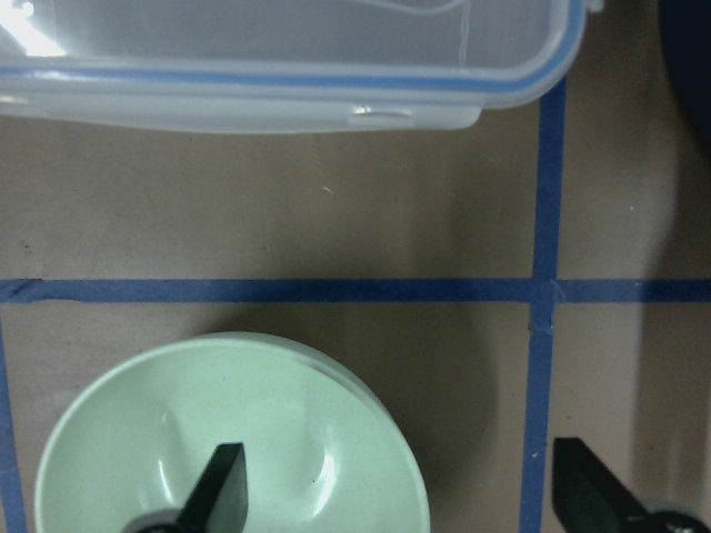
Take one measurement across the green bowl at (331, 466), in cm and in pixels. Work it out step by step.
Physical size ≈ 11.6 cm
Edges: (52, 433), (400, 433)
Size in pixels = 400 − 52 = 348 px
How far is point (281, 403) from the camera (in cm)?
22.1
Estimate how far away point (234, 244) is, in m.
0.214
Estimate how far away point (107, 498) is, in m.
0.201
